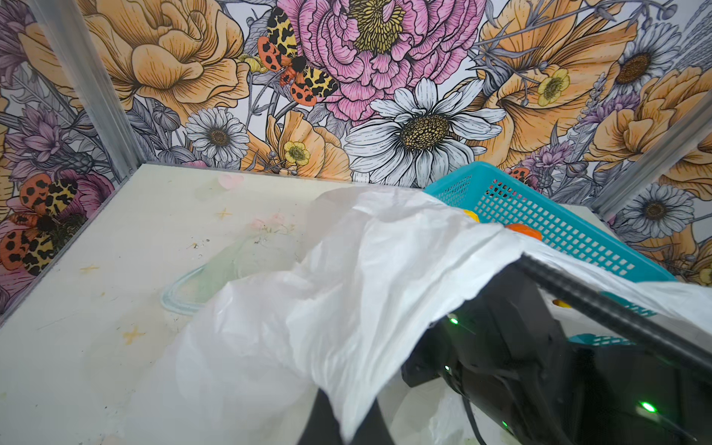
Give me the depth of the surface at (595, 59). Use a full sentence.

The estimated depth of the surface at (595, 59) from the camera is 18.9in.

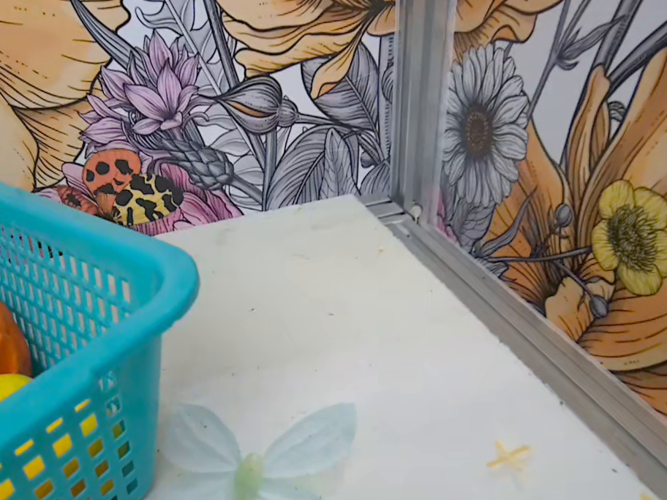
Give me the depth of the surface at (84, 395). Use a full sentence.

The estimated depth of the surface at (84, 395) from the camera is 5.0in.

